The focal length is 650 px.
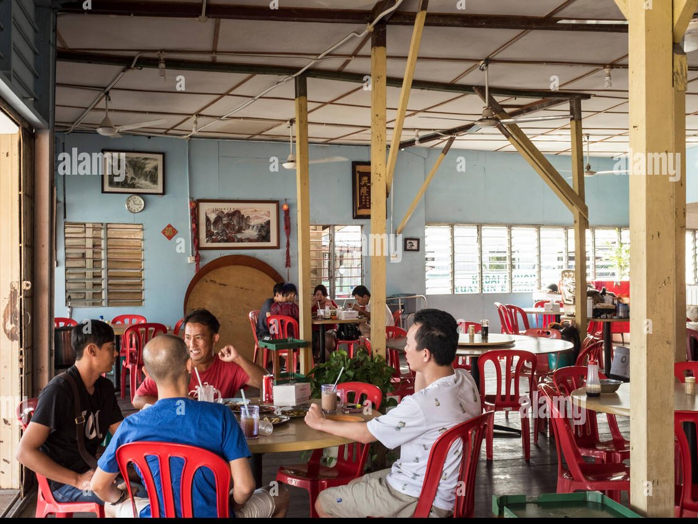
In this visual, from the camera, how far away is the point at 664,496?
2353 mm

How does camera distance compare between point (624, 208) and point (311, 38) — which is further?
point (624, 208)

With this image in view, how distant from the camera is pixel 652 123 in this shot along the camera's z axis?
2317 millimetres

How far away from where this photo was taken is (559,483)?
3.55 metres

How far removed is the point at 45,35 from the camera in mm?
5177

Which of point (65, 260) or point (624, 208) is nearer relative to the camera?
point (65, 260)

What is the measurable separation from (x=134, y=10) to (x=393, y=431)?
14.9 feet

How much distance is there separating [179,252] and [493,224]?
6428 millimetres

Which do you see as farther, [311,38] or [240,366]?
[311,38]

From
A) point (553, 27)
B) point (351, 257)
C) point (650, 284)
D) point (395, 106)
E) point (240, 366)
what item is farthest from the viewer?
point (351, 257)

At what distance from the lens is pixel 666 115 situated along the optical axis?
7.66 feet

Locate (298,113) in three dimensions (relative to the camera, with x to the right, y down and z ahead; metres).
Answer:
(-0.60, -1.74, 7.68)

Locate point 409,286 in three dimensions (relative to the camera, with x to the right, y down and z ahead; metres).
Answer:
(1.18, 0.47, 12.51)

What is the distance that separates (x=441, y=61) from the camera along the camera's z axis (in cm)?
734

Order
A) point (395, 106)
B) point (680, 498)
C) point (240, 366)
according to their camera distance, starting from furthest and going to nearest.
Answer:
point (395, 106), point (240, 366), point (680, 498)

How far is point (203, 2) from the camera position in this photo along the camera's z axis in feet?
18.2

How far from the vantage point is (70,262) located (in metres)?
10.5

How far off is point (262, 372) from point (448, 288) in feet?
30.3

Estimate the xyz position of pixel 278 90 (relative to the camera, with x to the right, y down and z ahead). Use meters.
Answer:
(-0.89, -2.18, 8.31)

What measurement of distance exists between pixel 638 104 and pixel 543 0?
12.4ft

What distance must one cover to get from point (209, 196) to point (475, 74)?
530 centimetres

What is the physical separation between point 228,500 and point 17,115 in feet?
11.3

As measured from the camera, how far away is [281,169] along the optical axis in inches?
456
